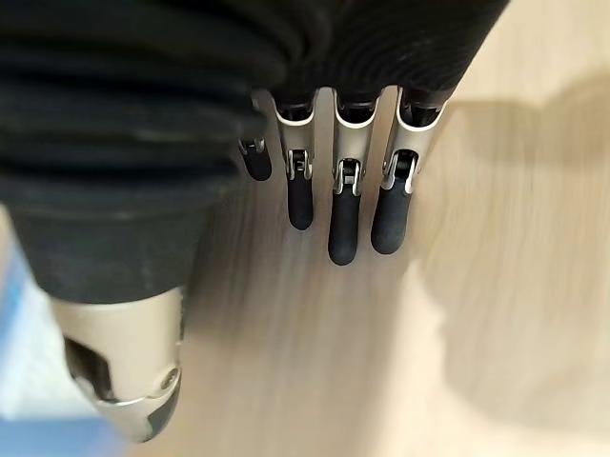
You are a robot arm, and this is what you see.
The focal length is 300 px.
Q: What is the distance between the camera and the surface at (161, 309)? Give it in m. A rough figure will do.
A: Around 0.07m
Q: Could you tell me how far apart the surface at (411, 112) and the surface at (437, 202) really are? Give it in m. A rough figure will do.
A: Around 0.05m
Q: Estimate the extra distance from the camera to the surface at (315, 271) compared with the surface at (437, 202). Give it in m. A rough figure will do.
A: Around 0.03m
Q: In this picture, how far from the camera is the surface at (474, 172)? Give it in m. A rough figure will do.
A: Around 0.13m
Q: I'd like to know the distance between the surface at (397, 228) and the surface at (429, 49). Give it in m. A rough figure will do.
A: Around 0.08m
Q: Work out how far the surface at (474, 172) is from the surface at (315, 271). Give it in m. A rough figure will do.
A: Around 0.09m
Q: What depth would a depth sensor at the camera report for the surface at (411, 112)? Give it in m. A rough figure will do.
A: Around 0.10m
